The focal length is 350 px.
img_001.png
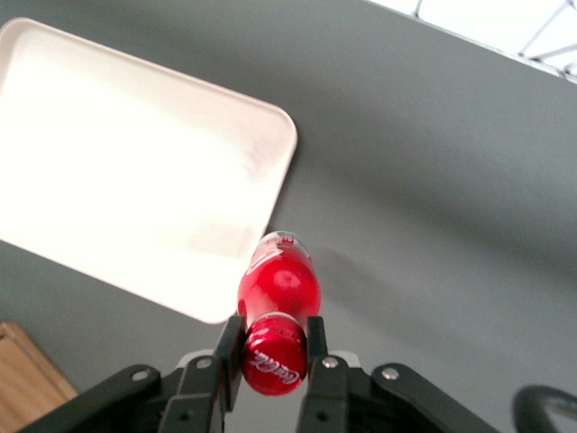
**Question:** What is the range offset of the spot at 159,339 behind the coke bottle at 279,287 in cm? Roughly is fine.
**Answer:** 25 cm

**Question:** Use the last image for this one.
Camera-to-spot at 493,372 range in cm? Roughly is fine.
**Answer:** 41 cm

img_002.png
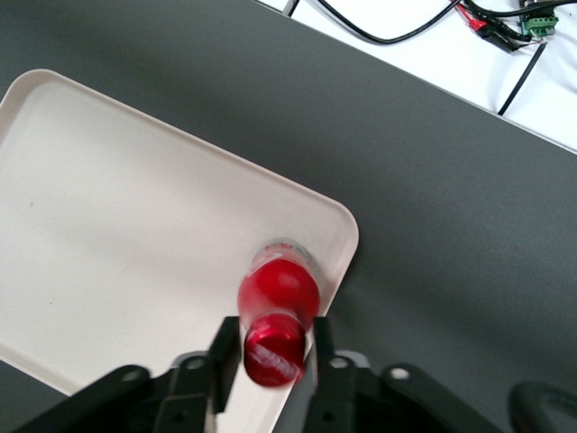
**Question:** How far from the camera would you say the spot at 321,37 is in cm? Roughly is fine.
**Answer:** 35 cm

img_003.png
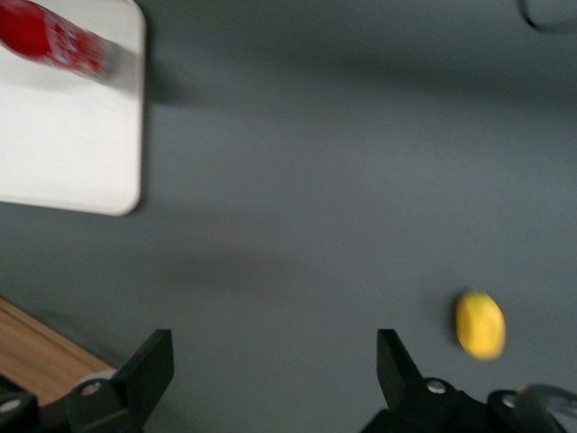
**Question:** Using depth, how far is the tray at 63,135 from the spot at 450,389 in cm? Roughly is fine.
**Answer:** 51 cm

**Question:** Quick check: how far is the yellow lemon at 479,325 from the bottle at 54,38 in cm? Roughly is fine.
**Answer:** 55 cm

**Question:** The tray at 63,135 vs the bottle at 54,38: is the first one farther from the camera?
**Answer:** yes

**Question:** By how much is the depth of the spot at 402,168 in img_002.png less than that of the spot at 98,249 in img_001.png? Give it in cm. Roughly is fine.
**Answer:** 10 cm

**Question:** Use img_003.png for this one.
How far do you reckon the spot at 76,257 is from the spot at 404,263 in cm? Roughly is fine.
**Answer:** 45 cm

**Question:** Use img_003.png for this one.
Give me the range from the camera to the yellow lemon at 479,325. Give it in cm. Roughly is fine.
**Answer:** 43 cm

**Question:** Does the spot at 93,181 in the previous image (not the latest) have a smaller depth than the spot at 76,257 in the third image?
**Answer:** yes

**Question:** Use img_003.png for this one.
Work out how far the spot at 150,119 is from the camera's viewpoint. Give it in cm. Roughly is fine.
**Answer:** 44 cm

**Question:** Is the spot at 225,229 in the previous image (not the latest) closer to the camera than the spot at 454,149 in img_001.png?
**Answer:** yes

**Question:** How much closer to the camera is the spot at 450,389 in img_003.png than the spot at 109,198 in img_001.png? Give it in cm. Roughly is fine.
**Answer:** 33 cm

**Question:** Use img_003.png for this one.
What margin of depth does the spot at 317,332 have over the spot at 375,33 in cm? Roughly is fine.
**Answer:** 7 cm

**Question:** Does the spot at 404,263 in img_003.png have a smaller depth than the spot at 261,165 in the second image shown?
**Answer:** no

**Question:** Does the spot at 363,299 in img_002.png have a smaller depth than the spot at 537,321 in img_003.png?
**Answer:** yes

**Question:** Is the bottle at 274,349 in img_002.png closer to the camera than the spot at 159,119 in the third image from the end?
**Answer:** yes

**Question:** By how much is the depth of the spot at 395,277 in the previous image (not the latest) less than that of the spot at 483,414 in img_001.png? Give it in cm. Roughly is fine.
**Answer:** 9 cm

